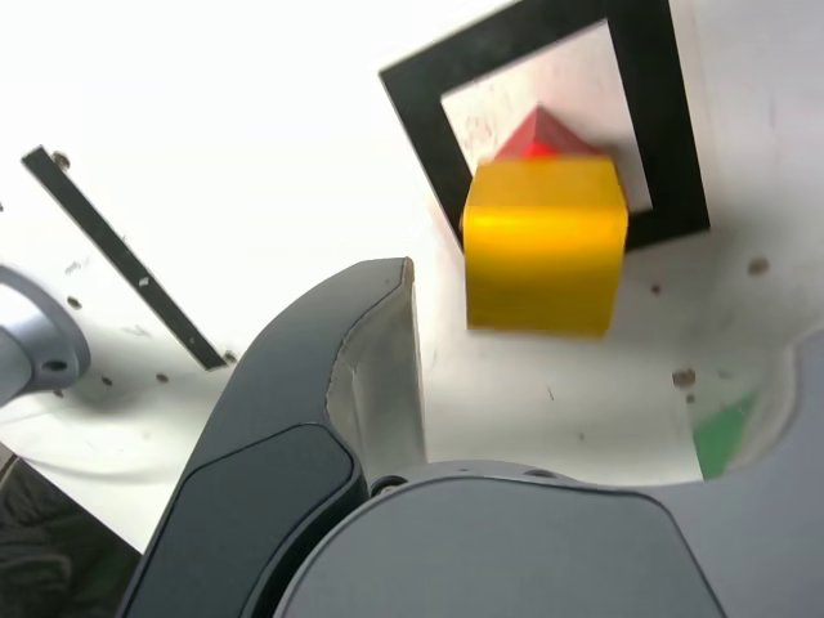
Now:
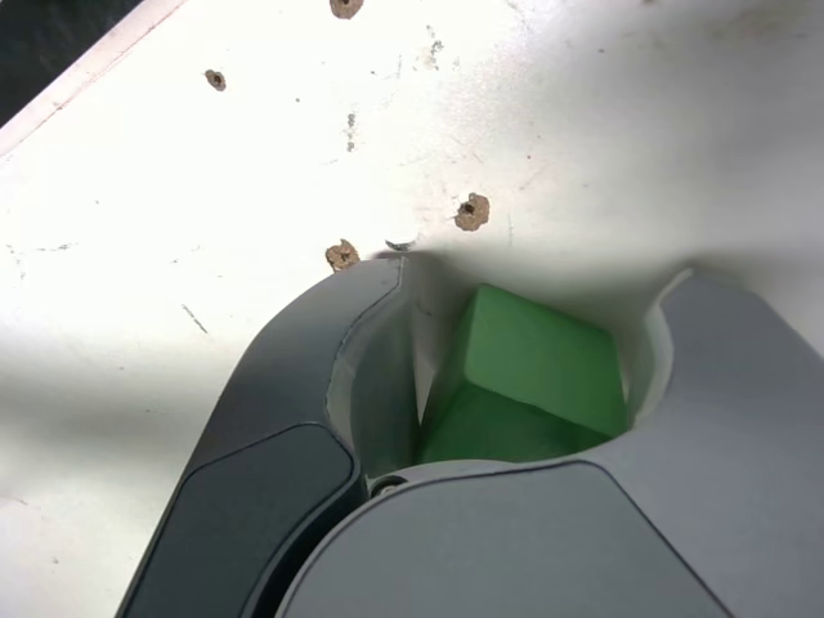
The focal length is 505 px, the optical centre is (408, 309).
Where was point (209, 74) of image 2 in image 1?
[655, 286]
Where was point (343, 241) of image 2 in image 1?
[691, 370]
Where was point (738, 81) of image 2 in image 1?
out of view
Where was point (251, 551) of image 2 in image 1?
on the gripper
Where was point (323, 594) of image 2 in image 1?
on the gripper
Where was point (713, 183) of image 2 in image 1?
out of view
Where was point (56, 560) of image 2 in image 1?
hidden
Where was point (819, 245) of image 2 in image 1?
out of view
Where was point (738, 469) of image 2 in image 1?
out of view
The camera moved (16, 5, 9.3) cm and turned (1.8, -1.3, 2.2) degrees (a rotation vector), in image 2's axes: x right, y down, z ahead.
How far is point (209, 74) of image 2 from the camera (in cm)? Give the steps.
In image 1: (655, 286)
Lens distortion: small
Corrected for the turn = (655, 286) rotated by (-1.8, 1.3, -2.2) degrees = (668, 292)
Disparity in x = 668 − 209 = 459 px
Pixels from centre = 668 − 408 = 260 px
Depth = (focal length × move right − pixels from centre × move ahead) ÷ disparity = (505 × 16 − 260 × 9.3) ÷ 459 = (8080 − 2418) ÷ 459 = 5662 ÷ 459 = 12.3 cm
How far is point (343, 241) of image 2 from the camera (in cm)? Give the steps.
In image 1: (691, 370)
Lens distortion: small
Corrected for the turn = (691, 370) rotated by (-1.8, 1.3, -2.2) degrees = (710, 376)
Disparity in x = 710 − 343 = 367 px
Pixels from centre = 710 − 408 = 302 px
Depth = (focal length × move right − pixels from centre × move ahead) ÷ disparity = (505 × 16 − 302 × 9.3) ÷ 367 = (8080 − 2808.6) ÷ 367 = 5271.4 ÷ 367 = 14.4 cm
